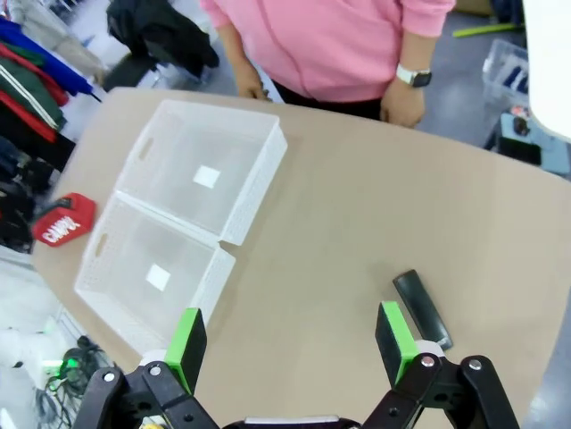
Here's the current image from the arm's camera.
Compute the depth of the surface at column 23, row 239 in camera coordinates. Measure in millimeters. 2140 mm
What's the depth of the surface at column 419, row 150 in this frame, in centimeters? 46.6 cm
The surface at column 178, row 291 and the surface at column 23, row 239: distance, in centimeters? 262.4 cm
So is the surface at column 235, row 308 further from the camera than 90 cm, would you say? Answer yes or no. No
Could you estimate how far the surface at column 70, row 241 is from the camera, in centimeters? 70.5 cm
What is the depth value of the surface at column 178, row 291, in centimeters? 53.6 cm
